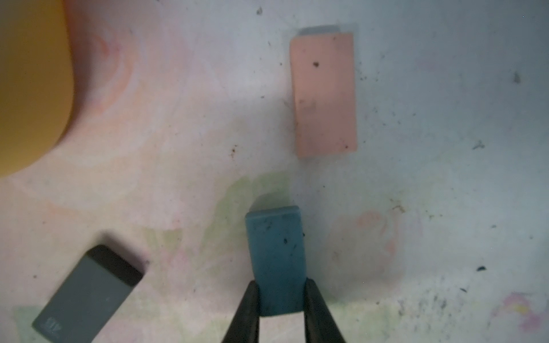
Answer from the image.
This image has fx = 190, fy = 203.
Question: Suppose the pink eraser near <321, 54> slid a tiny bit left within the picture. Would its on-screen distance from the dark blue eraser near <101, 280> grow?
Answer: No

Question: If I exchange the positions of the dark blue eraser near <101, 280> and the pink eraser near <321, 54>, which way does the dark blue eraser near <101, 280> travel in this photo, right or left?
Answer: Right

